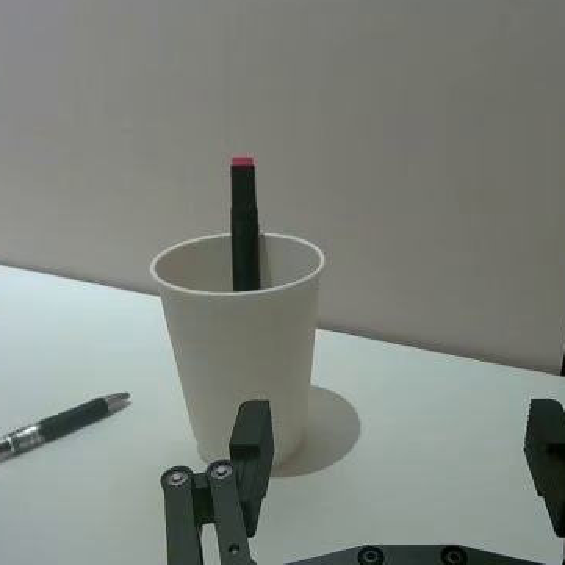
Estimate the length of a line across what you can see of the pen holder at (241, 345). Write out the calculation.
Actual size ≈ 6.9 cm
Opposite edges: (172, 344), (311, 350)
Apparent size = √((311 − 172)² + (350 − 344)²) = 139 px
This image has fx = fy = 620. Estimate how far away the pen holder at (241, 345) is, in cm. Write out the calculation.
Depth = focal length × actual size ÷ apparent size = 620 × 6.9 ÷ 139 = 30.8 cm
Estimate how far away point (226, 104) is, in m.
0.454
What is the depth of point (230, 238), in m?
0.343
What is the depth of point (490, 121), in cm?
38.9
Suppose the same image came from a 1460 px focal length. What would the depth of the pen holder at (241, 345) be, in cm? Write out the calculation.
Depth = focal length × actual size ÷ apparent size = 1460 × 6.9 ÷ 139 = 72.5 cm
